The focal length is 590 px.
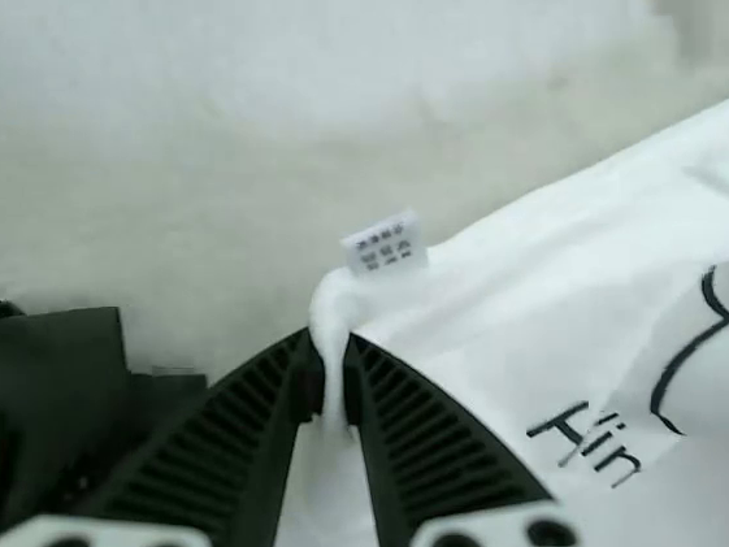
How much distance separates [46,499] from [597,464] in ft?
0.608

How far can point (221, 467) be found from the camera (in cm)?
9.1

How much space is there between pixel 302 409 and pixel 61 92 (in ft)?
0.369

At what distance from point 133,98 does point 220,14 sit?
0.034 metres

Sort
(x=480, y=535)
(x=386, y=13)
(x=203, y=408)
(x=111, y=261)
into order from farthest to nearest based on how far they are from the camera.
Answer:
(x=111, y=261) → (x=386, y=13) → (x=203, y=408) → (x=480, y=535)

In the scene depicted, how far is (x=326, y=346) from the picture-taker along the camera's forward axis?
13.3cm

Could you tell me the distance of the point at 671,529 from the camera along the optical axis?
23.0cm

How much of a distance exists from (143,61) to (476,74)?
0.090 m

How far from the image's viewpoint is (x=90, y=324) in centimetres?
17.9

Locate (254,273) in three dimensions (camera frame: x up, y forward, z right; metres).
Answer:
(0.000, 0.186, -0.035)

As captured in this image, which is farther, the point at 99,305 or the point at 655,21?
the point at 99,305

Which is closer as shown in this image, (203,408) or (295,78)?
(203,408)

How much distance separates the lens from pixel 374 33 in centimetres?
15.5

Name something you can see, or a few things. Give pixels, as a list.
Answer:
- crumpled white printed shirt (568, 342)

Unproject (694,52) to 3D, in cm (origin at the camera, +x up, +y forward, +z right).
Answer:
(5.9, 15.7, 8.8)

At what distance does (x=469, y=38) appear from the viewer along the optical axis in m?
0.155

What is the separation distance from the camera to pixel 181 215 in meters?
0.178

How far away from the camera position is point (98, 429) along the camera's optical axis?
0.184m
